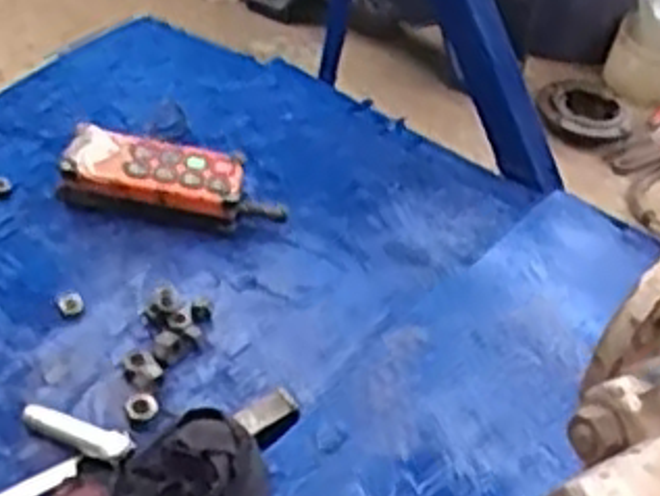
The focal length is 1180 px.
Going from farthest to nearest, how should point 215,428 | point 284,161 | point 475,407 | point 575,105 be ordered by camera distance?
point 575,105 > point 284,161 > point 475,407 > point 215,428

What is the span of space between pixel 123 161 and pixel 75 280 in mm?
116

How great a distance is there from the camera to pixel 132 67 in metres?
1.230

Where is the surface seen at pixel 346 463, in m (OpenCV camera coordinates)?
(0.012, 0.154, 0.844)

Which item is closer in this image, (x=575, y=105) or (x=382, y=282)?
(x=382, y=282)

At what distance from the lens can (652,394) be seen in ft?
1.759

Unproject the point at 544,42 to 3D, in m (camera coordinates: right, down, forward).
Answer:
(0.317, -0.303, 1.759)

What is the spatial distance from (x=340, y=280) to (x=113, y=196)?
0.707ft

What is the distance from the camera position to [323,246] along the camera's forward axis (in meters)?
1.075

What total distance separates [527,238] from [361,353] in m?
0.220

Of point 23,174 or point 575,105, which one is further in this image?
point 575,105

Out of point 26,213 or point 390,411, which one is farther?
point 26,213

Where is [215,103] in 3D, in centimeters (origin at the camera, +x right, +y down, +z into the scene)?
(-11.9, -15.1, 123.8)

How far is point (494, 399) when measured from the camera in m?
0.963

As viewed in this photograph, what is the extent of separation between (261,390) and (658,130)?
983 mm

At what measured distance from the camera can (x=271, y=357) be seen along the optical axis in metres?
0.953

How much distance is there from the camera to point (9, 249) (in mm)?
1004

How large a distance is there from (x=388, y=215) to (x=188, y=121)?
0.221 m

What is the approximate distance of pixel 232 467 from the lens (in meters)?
0.788

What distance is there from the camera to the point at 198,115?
1.192 meters

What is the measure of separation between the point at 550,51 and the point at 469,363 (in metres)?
0.914

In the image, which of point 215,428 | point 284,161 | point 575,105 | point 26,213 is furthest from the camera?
point 575,105

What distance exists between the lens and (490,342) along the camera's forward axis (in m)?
0.966
